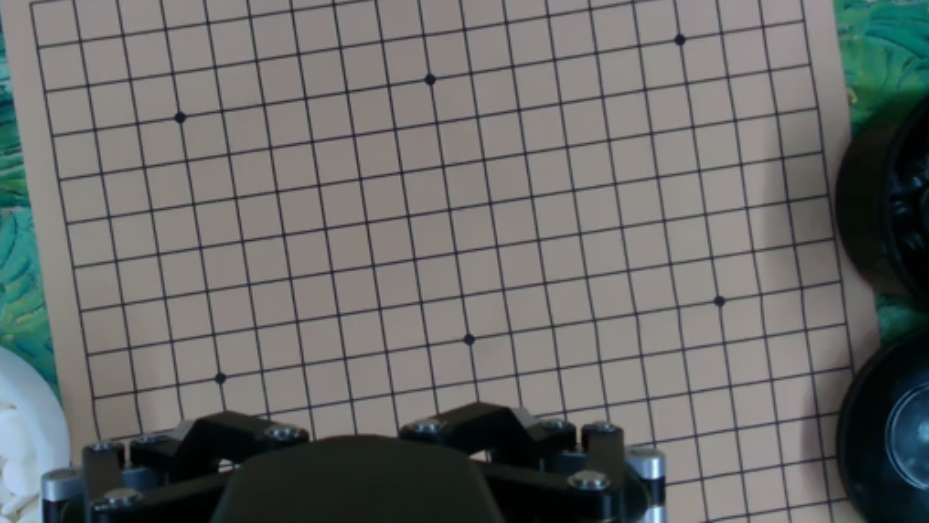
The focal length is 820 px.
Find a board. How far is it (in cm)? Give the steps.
Location: (432, 114)
Endpoints: (45, 277), (835, 173)
Size in pixels = √((835 - 45)² + (277 - 173)²) = 797 px
Real size ≈ 43.0 cm
Depth = focal length · real size / size in pixels = 820 · 43.0 / 797 = 44.2 cm
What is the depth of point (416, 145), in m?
0.446
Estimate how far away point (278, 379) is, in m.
0.447
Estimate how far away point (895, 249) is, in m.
0.410
